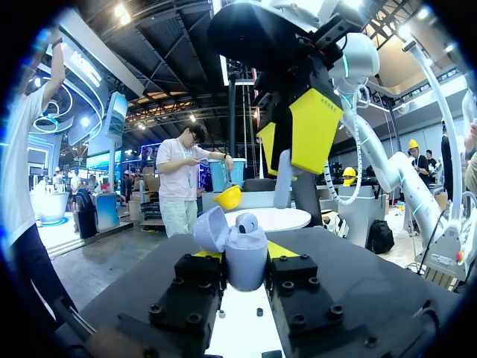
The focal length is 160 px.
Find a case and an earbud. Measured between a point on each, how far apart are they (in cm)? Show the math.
Case: pixel (245, 253), depth ≈ 7.9 cm
Earbud: pixel (282, 181), depth ≈ 7.8 cm
Difference across the image ≈ 4.3 cm
Depth difference = 7.9 - 7.8 = 0.1 cm
Distance = sqrt(difference across the image^2 + depth difference^2) = sqrt(4.3^2 + 0.1^2) = 4.3 cm
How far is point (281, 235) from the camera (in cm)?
60.3
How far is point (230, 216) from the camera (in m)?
1.099
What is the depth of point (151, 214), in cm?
297.3
